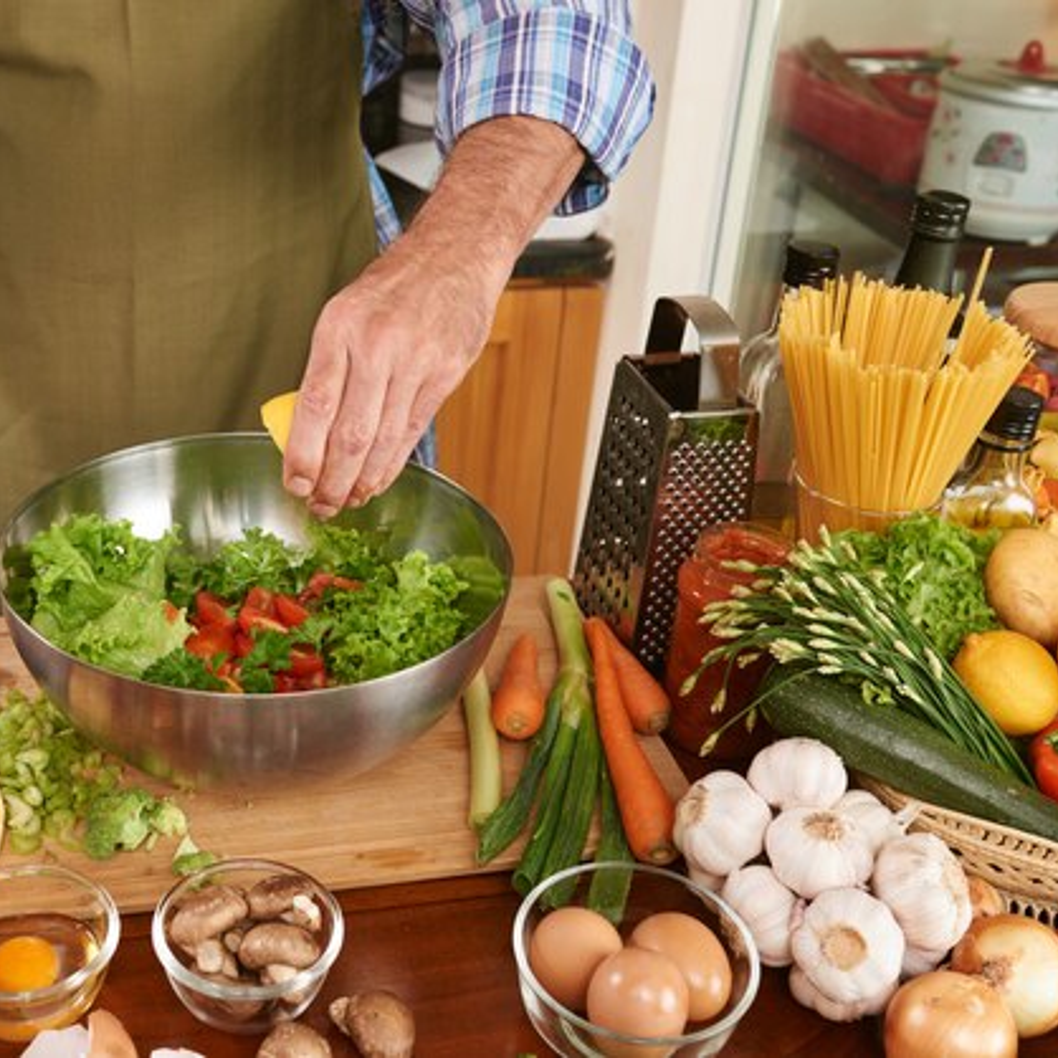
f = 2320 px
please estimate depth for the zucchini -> 1.28 m.
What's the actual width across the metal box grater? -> 0.10 m.
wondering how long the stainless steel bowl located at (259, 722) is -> 0.28 m.
